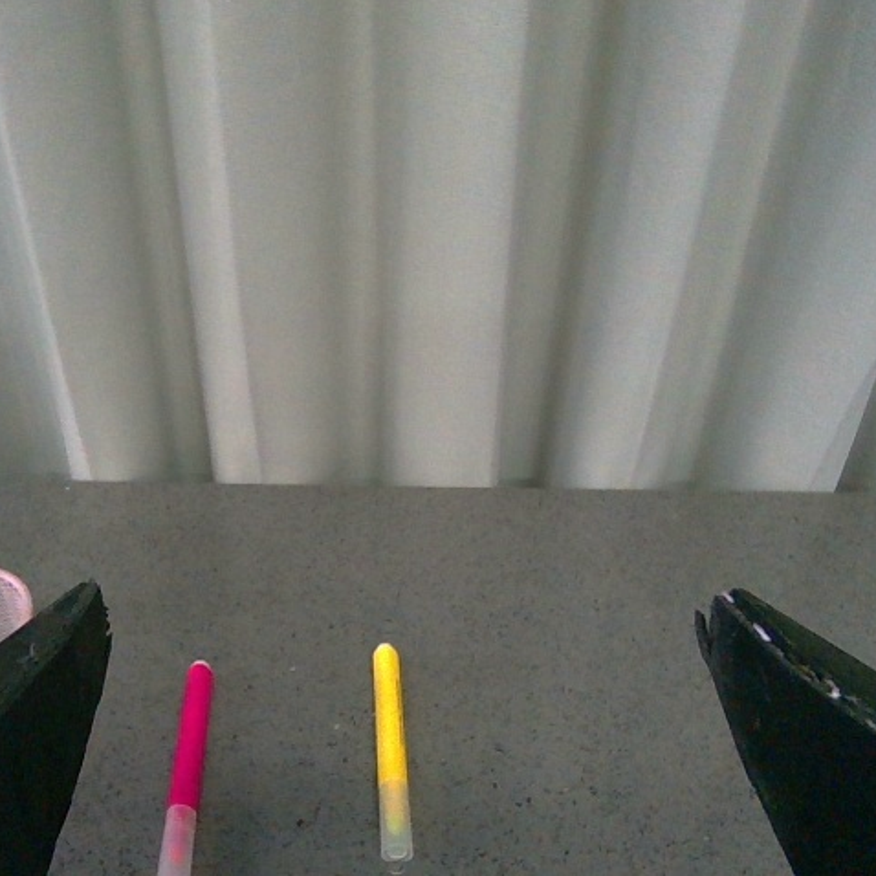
(1) One statement says the pink pen @ (198, 684) is right of the image centre; another says it is left. Which should be rejected, the first or the second?
Solution: the first
(2) Does a tool sliding straight from the yellow pen @ (385, 660) to the pink pen @ (198, 684) move toward the image's left edge?
Solution: yes
